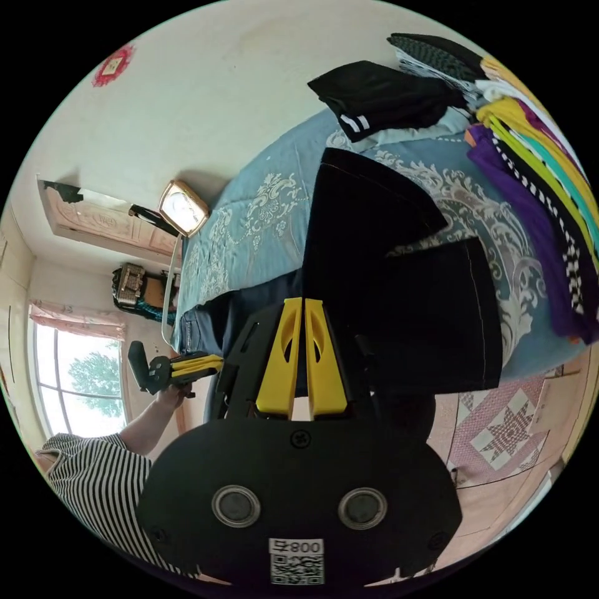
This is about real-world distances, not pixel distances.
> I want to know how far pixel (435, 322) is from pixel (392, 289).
As the crow flies, pixel (435, 322) to pixel (392, 289) is 0.088 m.
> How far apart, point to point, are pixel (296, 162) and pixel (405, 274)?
The estimated distance from pixel (405, 274) to pixel (296, 162) is 0.550 m.
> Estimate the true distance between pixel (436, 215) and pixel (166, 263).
The actual distance between pixel (436, 215) and pixel (166, 263) is close to 2.736 m.
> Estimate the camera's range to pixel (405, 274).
The z-distance from the camera to pixel (405, 274) is 0.255 m.
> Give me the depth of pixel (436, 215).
In camera coordinates, pixel (436, 215) has a depth of 0.213 m.
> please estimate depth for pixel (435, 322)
Pixel (435, 322) appears at a camera distance of 0.215 m.
